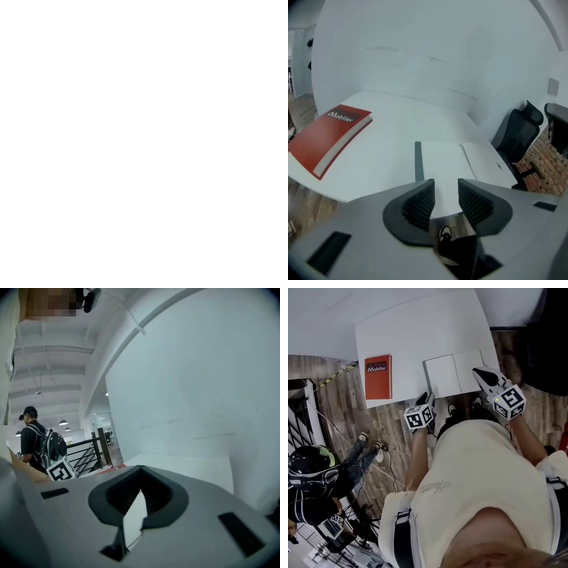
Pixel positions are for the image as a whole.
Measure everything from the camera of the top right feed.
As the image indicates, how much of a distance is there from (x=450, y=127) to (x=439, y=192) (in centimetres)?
30.7

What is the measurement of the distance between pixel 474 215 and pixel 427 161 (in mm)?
174

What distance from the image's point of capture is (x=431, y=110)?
0.51m

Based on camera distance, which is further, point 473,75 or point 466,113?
point 466,113

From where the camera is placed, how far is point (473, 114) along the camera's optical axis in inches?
26.45

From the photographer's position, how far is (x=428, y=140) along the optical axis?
30.6 cm

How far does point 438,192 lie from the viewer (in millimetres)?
175

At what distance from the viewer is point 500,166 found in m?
0.28

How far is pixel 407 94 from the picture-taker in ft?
1.83

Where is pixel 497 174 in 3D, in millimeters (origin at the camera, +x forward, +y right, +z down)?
(238, 231, 122)

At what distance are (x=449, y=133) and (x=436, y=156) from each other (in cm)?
16.3

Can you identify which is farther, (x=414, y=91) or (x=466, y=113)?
(x=466, y=113)

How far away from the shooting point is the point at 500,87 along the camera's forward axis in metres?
0.50

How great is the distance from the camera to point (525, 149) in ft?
2.20

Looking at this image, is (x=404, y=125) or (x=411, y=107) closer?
(x=404, y=125)

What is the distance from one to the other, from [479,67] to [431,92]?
0.38m

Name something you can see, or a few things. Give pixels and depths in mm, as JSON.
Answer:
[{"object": "notebook", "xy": [451, 158], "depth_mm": 257}]

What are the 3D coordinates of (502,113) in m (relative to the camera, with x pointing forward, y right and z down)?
(0.654, 0.700, -0.258)
